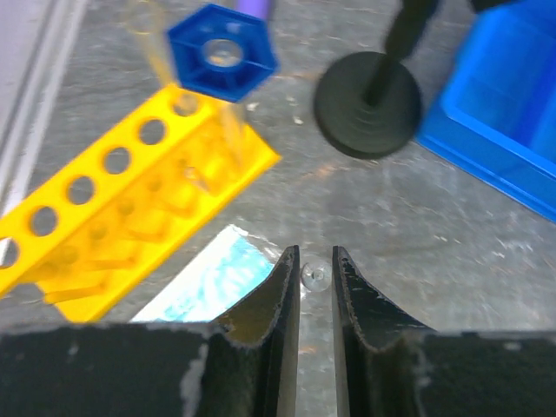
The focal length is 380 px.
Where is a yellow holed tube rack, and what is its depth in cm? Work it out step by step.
Position in the image: (117, 234)
Endpoints: (69, 162), (155, 268)
Apparent size = √((155 − 69)² + (268 − 162)²) = 136 px
Actual size ≈ 11.3 cm
Distance = focal length × actual size / apparent size = 380 × 11.3 / 136 = 31.6 cm
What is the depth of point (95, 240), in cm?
31.8
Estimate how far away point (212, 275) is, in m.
0.344
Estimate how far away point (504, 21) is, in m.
0.404
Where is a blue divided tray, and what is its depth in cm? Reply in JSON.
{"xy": [534, 62], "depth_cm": 40.2}
